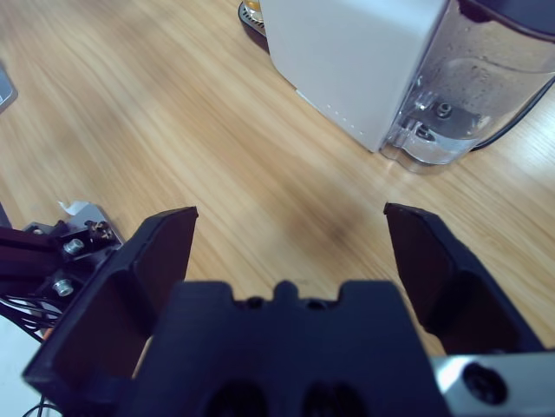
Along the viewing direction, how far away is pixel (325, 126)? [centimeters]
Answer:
30.0 cm.
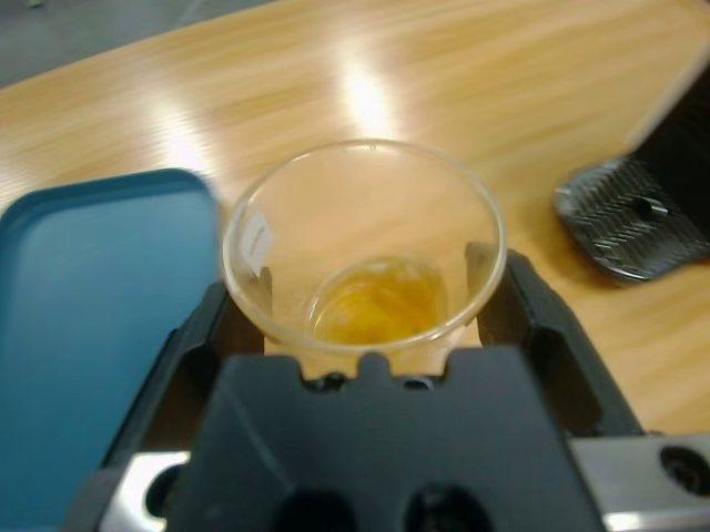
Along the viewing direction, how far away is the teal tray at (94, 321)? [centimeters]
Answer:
21.5 cm.
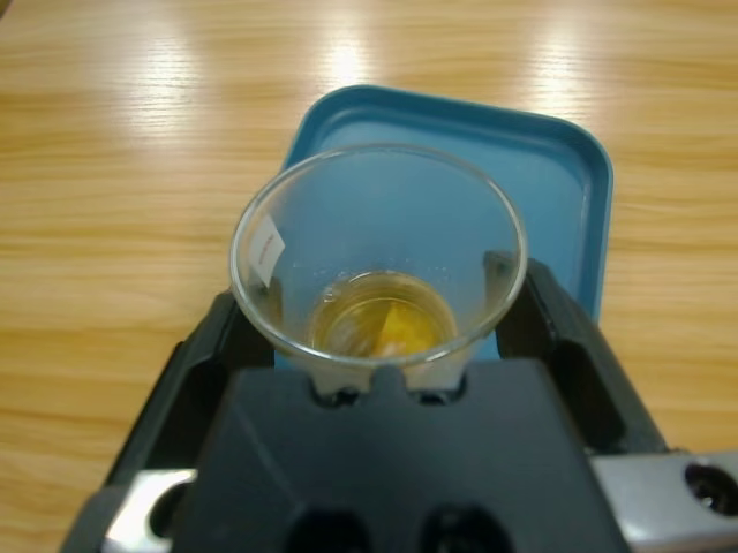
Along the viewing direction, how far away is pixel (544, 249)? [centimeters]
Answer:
17.4 cm.
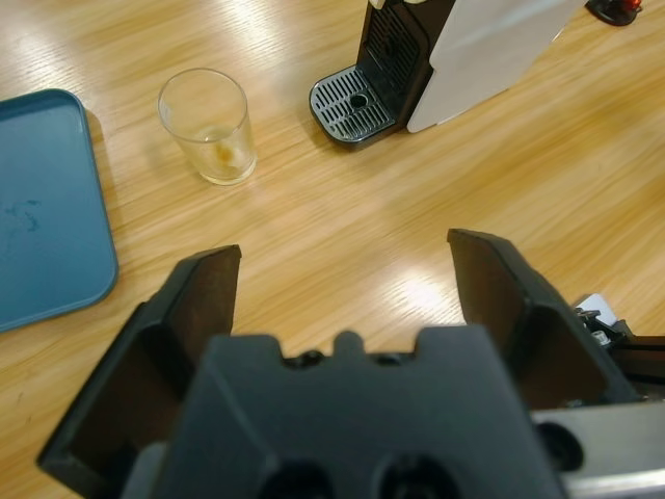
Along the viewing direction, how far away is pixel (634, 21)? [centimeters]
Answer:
46.4 cm.
